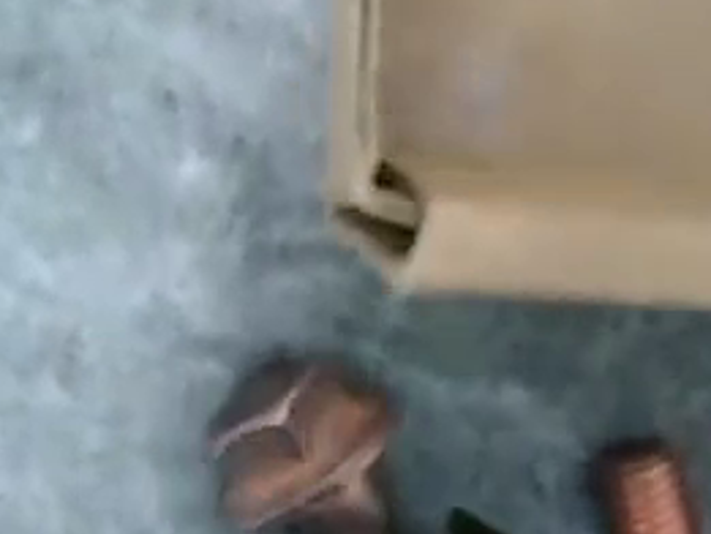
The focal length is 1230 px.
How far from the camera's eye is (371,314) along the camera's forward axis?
0.432ft

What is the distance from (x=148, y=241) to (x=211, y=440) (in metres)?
0.02

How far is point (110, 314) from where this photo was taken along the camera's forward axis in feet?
0.43

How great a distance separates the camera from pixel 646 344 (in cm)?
13.4

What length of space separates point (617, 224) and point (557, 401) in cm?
3.9

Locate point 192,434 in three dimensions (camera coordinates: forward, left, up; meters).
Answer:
(0.131, 0.017, -0.018)

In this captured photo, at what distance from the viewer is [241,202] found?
5.12 inches

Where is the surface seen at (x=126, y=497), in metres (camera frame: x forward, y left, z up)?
(0.131, 0.024, -0.025)

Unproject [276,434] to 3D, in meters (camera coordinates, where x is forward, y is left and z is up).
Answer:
(0.124, 0.008, -0.017)

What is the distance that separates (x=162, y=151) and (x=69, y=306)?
1.9cm

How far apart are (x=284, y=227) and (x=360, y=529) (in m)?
0.03

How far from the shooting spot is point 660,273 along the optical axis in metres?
0.10

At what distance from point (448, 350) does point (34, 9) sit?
0.176 feet

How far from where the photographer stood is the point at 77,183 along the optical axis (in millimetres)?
129

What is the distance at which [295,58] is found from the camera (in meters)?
0.13

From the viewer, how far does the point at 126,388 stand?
0.13 m

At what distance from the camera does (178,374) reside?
131 millimetres

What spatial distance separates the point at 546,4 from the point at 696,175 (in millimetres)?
24
